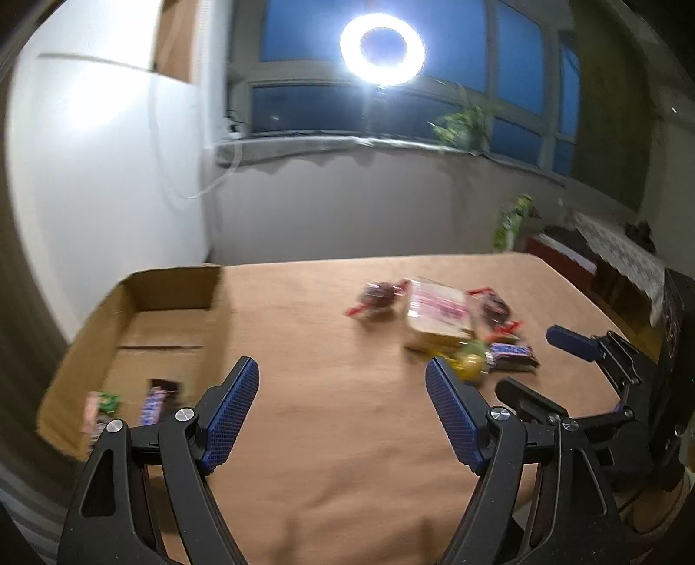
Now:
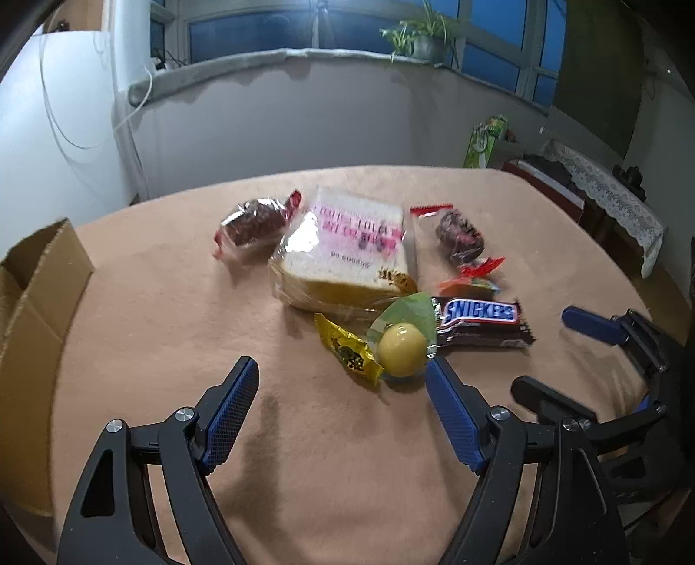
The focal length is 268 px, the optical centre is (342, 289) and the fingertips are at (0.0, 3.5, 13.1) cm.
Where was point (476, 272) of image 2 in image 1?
[506, 330]
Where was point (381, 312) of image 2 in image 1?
[460, 349]
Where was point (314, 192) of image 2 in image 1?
[415, 280]
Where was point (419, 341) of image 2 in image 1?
[479, 363]
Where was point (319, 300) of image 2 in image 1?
[428, 344]
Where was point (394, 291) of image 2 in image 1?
[467, 338]
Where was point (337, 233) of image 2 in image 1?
[433, 307]
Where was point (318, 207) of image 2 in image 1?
[421, 291]
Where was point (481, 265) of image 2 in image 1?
[509, 326]
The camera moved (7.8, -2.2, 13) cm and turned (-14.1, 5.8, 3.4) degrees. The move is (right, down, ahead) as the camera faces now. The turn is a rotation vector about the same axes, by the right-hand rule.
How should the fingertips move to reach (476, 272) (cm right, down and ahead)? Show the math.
In image 1: (506, 330)
Lens distortion: too large to triangulate
Depth ≈ 18.8 cm
Right of the camera ≈ 10.4 cm
Down from the camera ≈ -1.3 cm
Offset = (right, down, depth) − fingertips = (10.4, -1.3, 18.8) − (0.0, 3.5, 13.1) = (10.4, -4.8, 5.7) cm
Is that point where the fingertips would close? no
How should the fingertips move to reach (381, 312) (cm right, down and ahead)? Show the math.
In image 1: (460, 349)
Lens distortion: too large to triangulate
Depth ≈ 14.7 cm
Right of the camera = (x − centre x) × depth ÷ focal length = (381 − 342) × 14.7 ÷ 268 = 2.1 cm
Down from the camera = (y − centre y) × depth ÷ focal length = (312 − 289) × 14.7 ÷ 268 = 1.3 cm
Offset = (right, down, depth) − fingertips = (2.1, 1.3, 14.7) − (0.0, 3.5, 13.1) = (2.1, -2.2, 1.6) cm
Is that point where the fingertips would close? no
